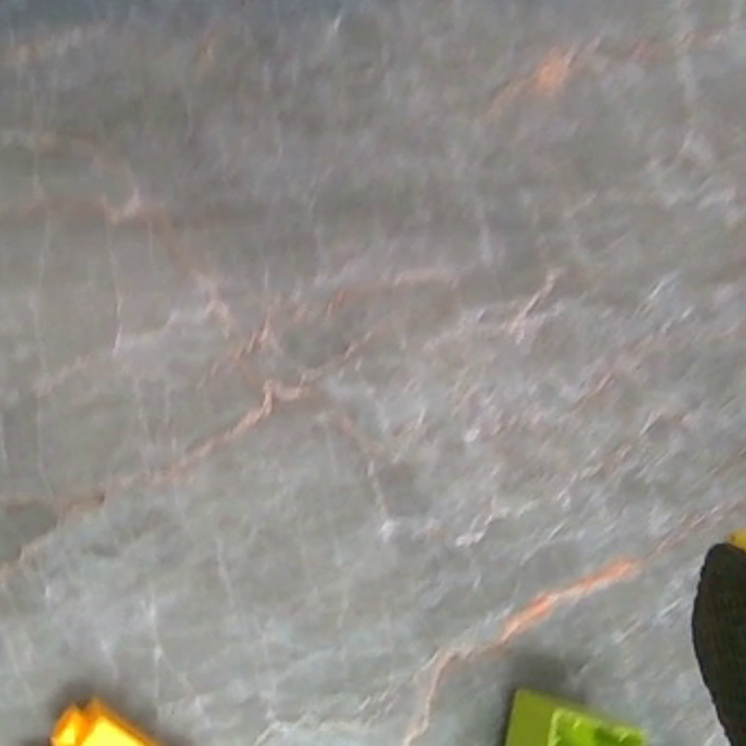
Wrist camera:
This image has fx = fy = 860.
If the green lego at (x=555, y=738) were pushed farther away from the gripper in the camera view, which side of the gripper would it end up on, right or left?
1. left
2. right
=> 2
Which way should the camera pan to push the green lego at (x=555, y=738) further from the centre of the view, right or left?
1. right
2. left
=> 2
